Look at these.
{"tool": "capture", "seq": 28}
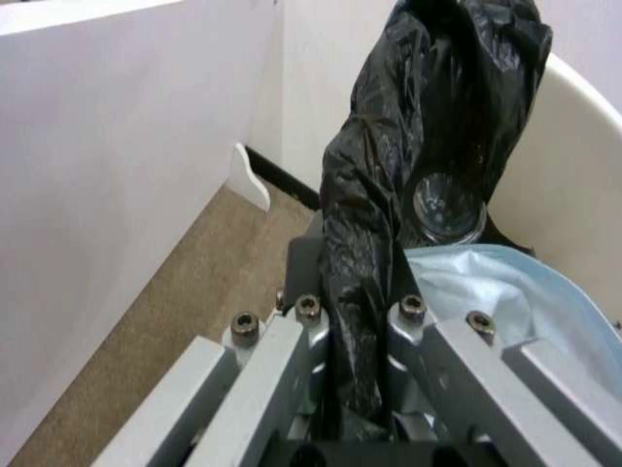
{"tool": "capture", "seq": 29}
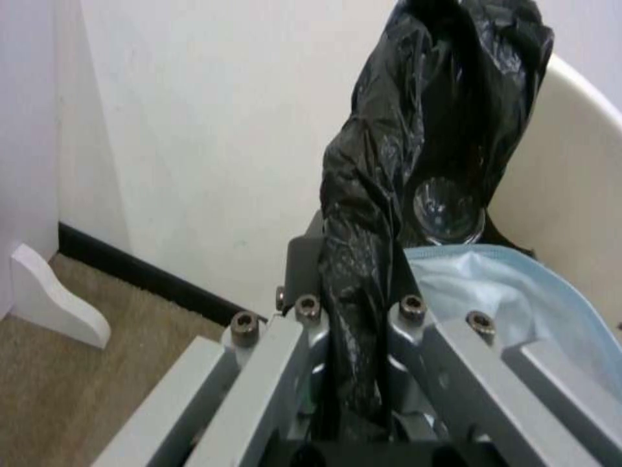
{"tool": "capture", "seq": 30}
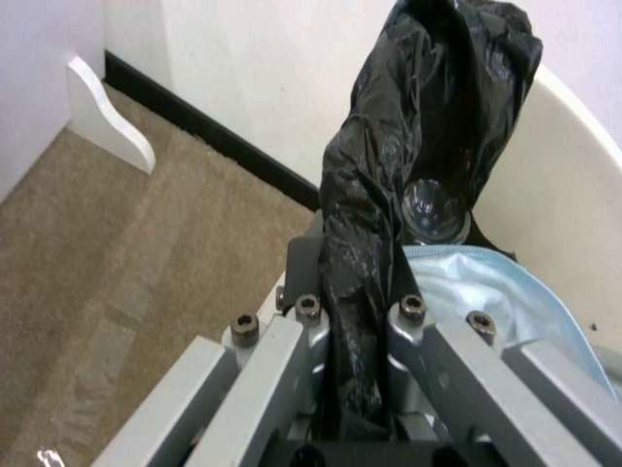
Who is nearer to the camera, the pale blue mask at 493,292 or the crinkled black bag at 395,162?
crinkled black bag
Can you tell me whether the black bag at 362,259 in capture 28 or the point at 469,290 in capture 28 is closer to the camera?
black bag at 362,259 in capture 28
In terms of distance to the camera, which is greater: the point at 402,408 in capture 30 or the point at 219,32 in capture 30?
point at 219,32 in capture 30
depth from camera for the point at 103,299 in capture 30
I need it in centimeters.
45.5
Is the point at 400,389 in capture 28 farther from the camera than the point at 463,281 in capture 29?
no
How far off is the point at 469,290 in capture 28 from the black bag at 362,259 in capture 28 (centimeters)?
8.9
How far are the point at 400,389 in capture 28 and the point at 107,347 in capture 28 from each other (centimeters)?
58.6
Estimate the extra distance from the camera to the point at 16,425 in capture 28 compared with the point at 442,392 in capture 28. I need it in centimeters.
30.5
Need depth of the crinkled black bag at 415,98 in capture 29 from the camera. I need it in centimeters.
11.8
